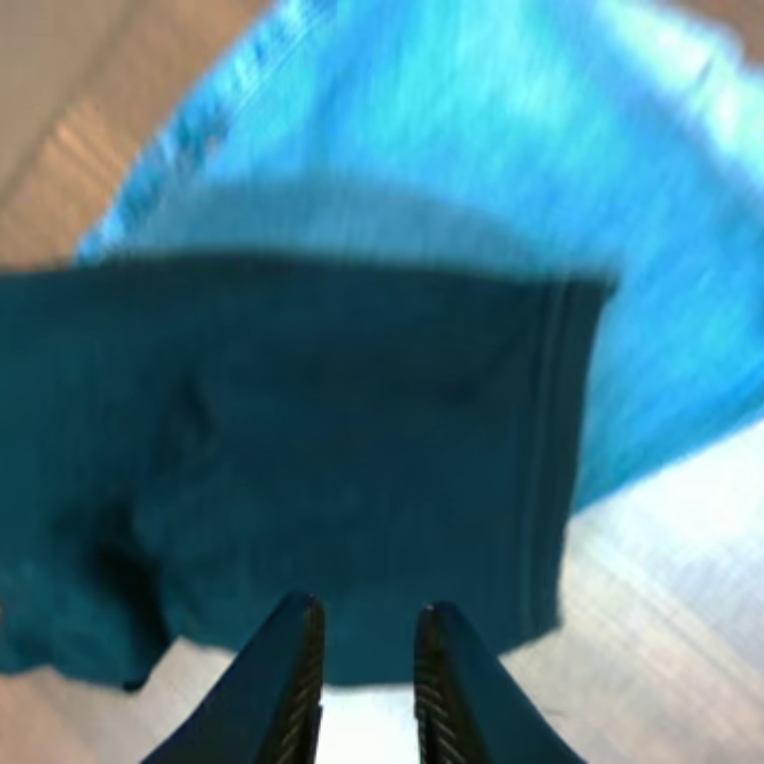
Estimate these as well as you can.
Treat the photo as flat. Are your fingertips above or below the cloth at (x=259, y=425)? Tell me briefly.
The fingertips appear below the cloth at (x=259, y=425) in the photo.
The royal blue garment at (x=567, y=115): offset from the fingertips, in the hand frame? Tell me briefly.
3.0 inches to the right, 1.9 inches up and 8.6 inches forward.
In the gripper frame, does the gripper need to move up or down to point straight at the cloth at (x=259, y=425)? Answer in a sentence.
You'd move down.
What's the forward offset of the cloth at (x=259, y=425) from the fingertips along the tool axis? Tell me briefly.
5.4 inches in the pointing direction.
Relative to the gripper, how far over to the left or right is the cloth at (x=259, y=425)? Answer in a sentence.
It's 1.6 inches to the left.
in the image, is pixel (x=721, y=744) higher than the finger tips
No.
